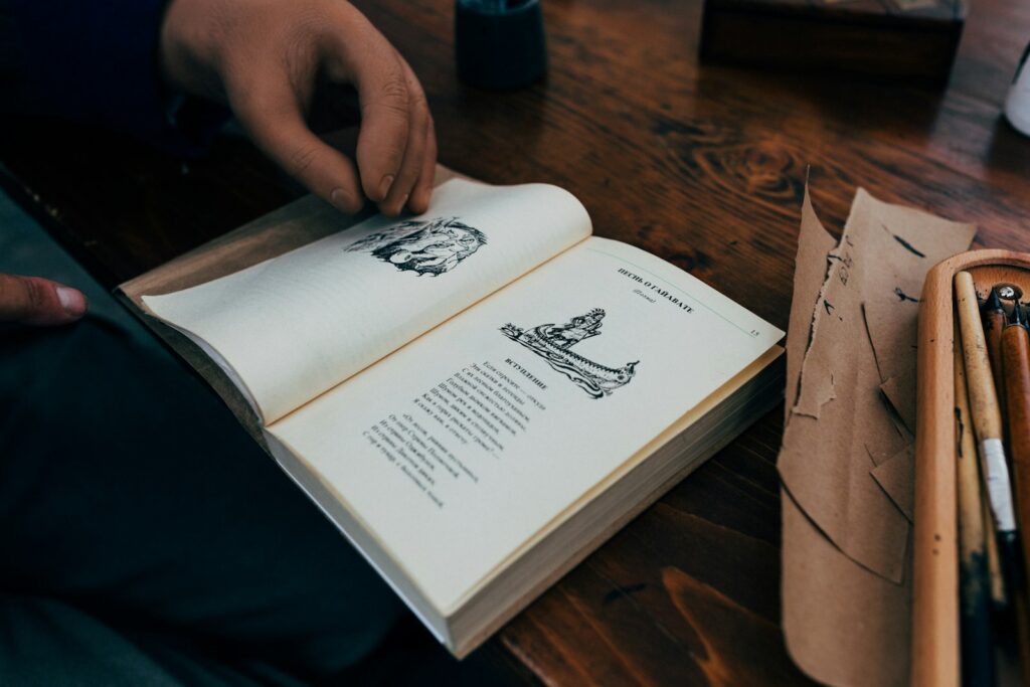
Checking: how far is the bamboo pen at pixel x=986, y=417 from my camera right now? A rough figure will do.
It's 31 centimeters away.
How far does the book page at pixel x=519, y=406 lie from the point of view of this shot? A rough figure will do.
It's 34 centimeters away.
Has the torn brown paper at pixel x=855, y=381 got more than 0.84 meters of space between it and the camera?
nope
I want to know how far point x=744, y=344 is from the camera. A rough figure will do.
Approximately 36 centimeters.
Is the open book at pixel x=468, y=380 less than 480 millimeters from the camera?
yep
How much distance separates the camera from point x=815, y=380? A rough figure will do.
33 centimeters from the camera.
